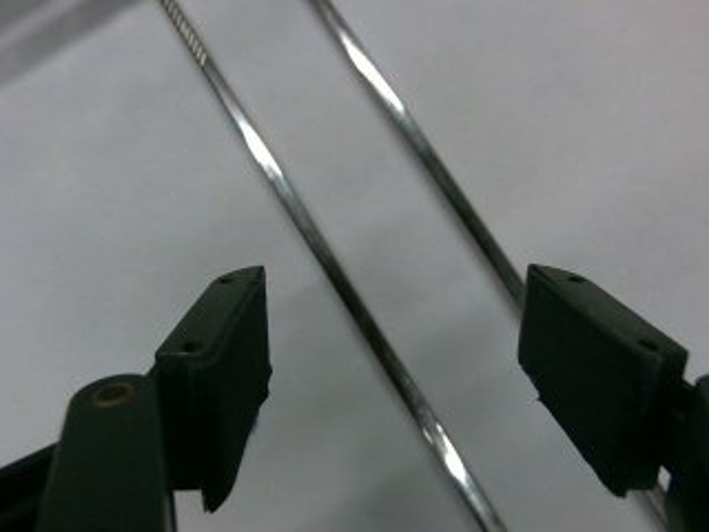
(1) Quick one: depth of the spot at (492, 442)? Tell me briefly.
Solution: Roughly 152 millimeters.
(2) Roughly how far is the spot at (605, 138) from the spot at (492, 442) in the actual scene? Tell me briefly.
Solution: ~104 millimeters
(3) Depth to the spot at (699, 176), please. Tell me briefly.
Solution: Looks like 153 millimeters.
(4) What's the distance from my viewpoint to the spot at (605, 138)? Tell me briefly.
Solution: Close to 154 millimeters.
(5) Along the viewing direction, how far away is the spot at (266, 479)? Tell me briefly.
Solution: Roughly 155 millimeters.
(6) What is the distance between the spot at (322, 313) and the spot at (266, 479), measured point to point? Answer in a sentence.
Solution: I get 57 millimeters.
